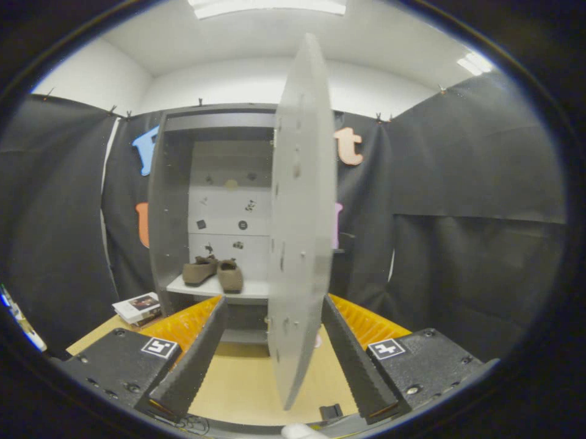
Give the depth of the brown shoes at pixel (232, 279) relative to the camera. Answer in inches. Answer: 21.0 inches
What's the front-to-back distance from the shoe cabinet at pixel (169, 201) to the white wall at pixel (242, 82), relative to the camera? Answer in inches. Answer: 20.2 inches
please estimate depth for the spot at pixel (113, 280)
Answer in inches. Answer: 32.8 inches
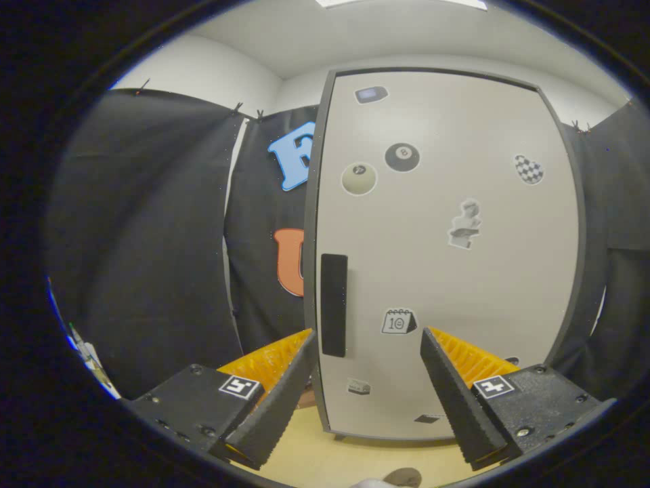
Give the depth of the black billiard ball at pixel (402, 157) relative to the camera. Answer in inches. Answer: 9.5 inches
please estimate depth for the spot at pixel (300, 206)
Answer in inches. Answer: 36.1 inches
